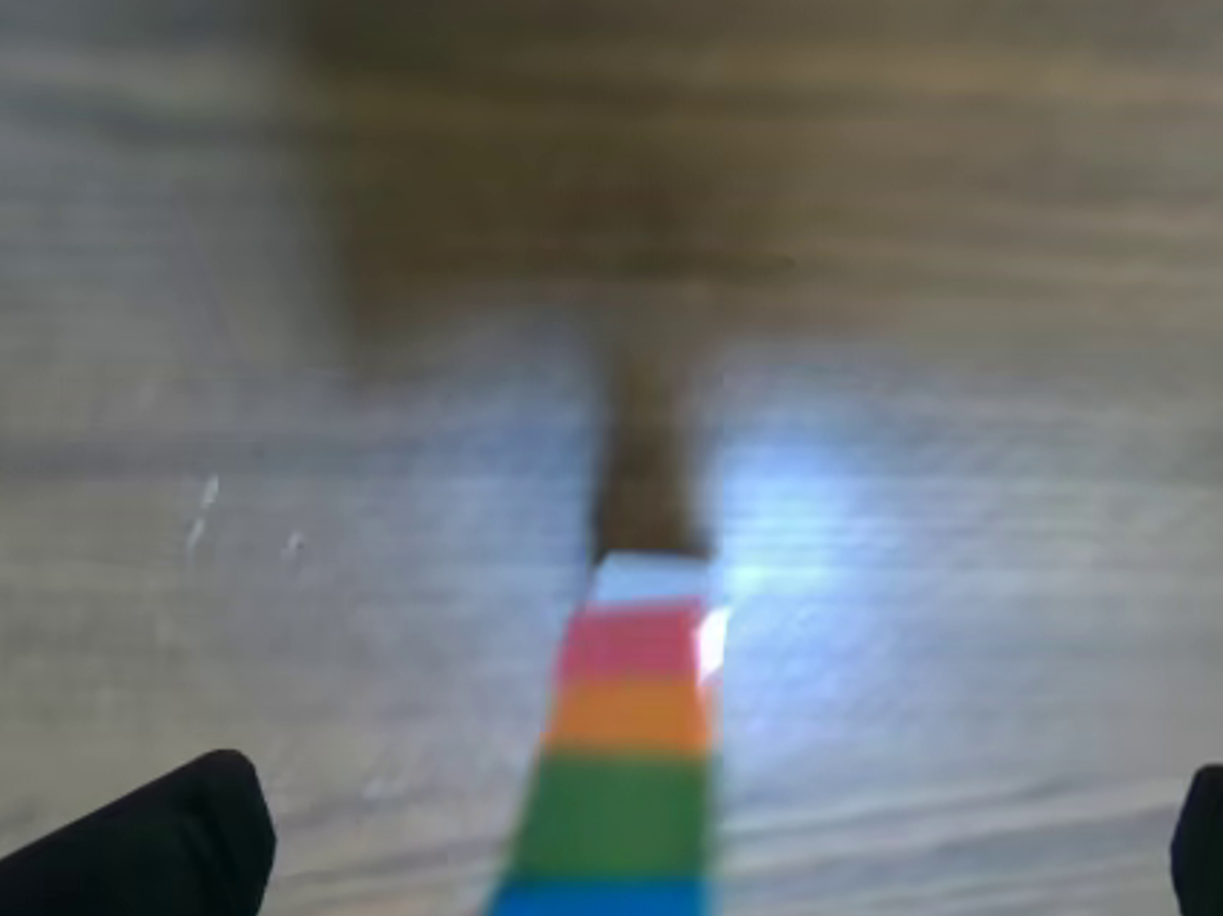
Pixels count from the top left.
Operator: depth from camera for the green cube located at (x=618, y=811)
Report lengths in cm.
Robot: I'd say 12.2 cm.
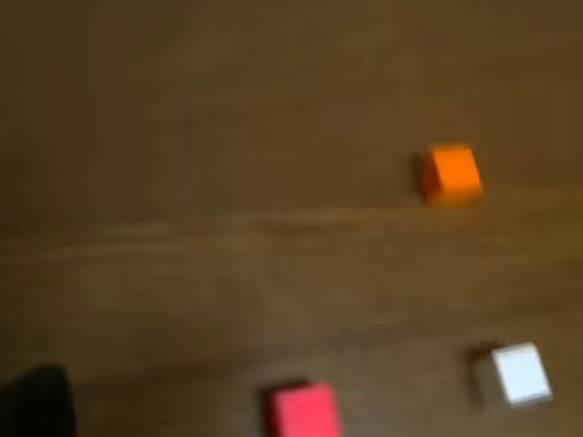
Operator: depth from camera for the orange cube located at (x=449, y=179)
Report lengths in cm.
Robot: I'd say 35.9 cm.
